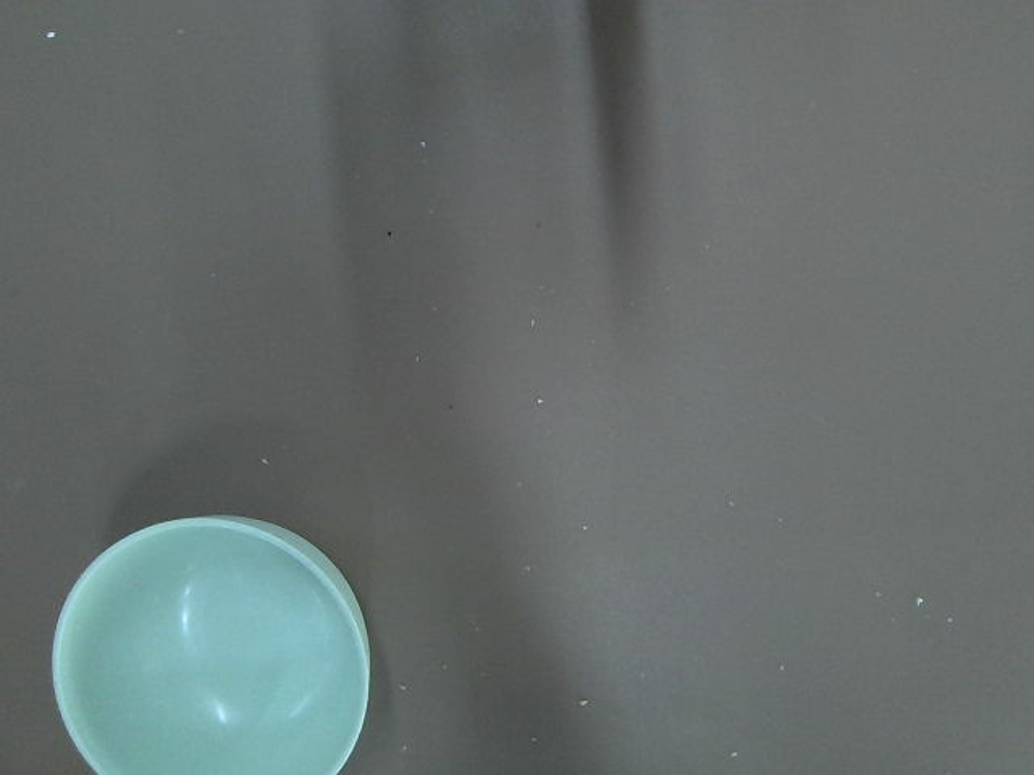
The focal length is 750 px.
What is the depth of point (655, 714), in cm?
36.1
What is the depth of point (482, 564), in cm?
35.9
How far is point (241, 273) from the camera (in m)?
0.352
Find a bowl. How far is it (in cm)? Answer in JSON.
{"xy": [214, 646], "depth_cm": 36.1}
